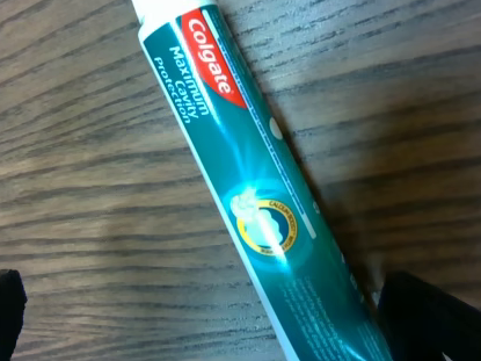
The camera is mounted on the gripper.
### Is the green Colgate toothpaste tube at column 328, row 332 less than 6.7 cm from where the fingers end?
yes

